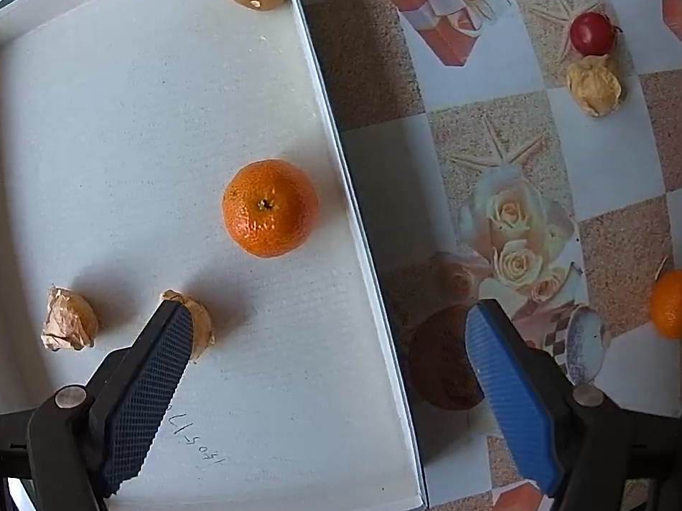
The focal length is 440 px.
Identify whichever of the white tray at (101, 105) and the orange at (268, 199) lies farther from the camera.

white tray

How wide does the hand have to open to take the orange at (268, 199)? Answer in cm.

3.6

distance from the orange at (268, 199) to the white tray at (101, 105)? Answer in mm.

104

